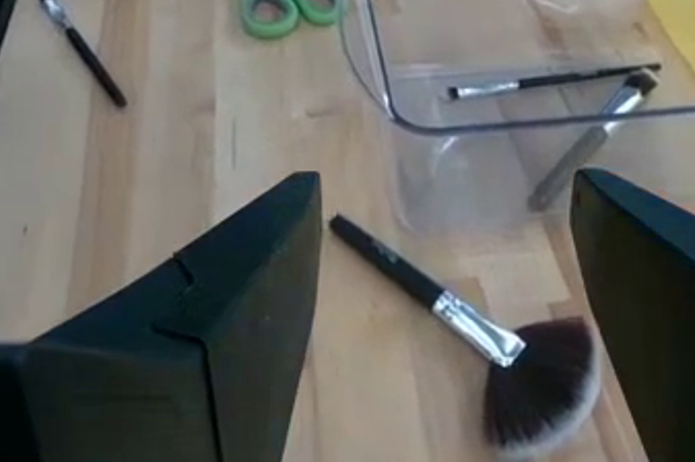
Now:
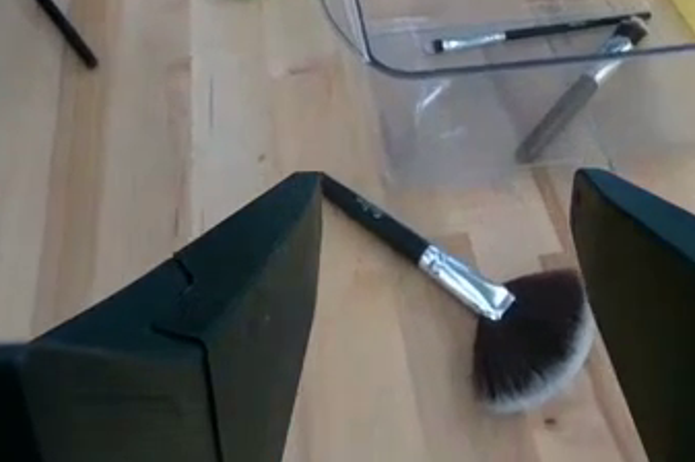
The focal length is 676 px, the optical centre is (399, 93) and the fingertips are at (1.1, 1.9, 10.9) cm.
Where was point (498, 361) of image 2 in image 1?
[508, 408]
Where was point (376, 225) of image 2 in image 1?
[391, 270]
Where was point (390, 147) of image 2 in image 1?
[407, 194]
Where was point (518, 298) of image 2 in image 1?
[529, 345]
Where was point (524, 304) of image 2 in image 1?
[534, 352]
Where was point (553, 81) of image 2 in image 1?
[566, 136]
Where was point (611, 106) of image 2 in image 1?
[620, 154]
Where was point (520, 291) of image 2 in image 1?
[531, 339]
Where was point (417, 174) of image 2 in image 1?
[432, 220]
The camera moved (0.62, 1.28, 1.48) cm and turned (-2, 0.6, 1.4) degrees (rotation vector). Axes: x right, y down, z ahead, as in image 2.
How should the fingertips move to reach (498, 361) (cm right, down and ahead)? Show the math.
Same point in image 1: (508, 408)
Lens distortion: small
Corrected for the turn = (508, 408) rotated by (2, -0.6, -1.4) degrees = (506, 377)
Disparity in y = 377 − 361 = 16 px
Pixels from centre = 377 − 93 = 284 px
Depth = (focal length × move down − pixels from centre × move ahead) / disparity = (676 × 1.28 − 284 × 1.48) / 16 = (865.28 − 420.32) / 16 = 444.96 / 16 = 27.8 cm
Right of the camera = (x − centre x) × depth / focal length = (498 − 399) × 27.8 / 676 = 4.1 cm
Down from the camera = (y − centre y) × depth / focal length = (361 − 93) × 27.8 / 676 = 11.0 cm
From the fingertips = (right, down, depth) − fingertips = (4.1, 11.0, 27.8) − (1.1, 1.9, 10.9) = (3.0, 9.1, 16.9) cm
Is that point where the fingertips would close? no
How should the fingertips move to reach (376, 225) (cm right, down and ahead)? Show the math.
Same point in image 1: (391, 270)
Lens distortion: small
Corrected for the turn = (391, 270) rotated by (2, -0.6, -1.4) degrees = (388, 245)
Disparity in y = 245 − 225 = 20 px
Pixels from centre = 245 − 93 = 152 px
Depth = (focal length × move down − pixels from centre × move ahead) / disparity = (676 × 1.28 − 152 × 1.48) / 20 = (865.28 − 224.96) / 20 = 640.32 / 20 = 32.0 cm
Right of the camera = (x − centre x) × depth / focal length = (376 − 399) × 32.0 / 676 = -1.1 cm
Down from the camera = (y − centre y) × depth / focal length = (225 − 93) × 32.0 / 676 = 6.2 cm
From the fingertips = (right, down, depth) − fingertips = (-1.1, 6.2, 32.0) − (1.1, 1.9, 10.9) = (-2.2, 4.3, 21.1) cm
Is that point where the fingertips would close? no
